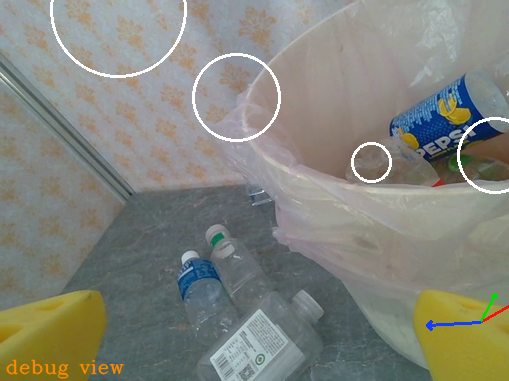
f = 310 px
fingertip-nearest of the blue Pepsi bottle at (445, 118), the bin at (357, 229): The bin.
